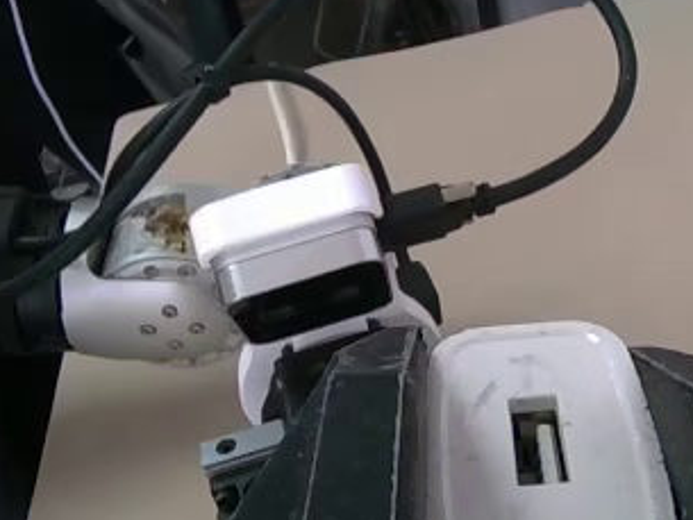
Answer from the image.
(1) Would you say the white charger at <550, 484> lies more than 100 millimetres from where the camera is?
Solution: No.
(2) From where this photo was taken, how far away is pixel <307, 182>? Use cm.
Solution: Somewhere near 22.9 centimetres.
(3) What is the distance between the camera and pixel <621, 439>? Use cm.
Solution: It's about 8.0 centimetres away.
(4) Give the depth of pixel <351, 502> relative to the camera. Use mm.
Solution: Roughly 66 millimetres from the viewpoint.
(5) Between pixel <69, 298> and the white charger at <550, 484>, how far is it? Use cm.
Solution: Straight line: 27.5 centimetres.
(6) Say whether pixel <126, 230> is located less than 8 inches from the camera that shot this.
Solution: No.
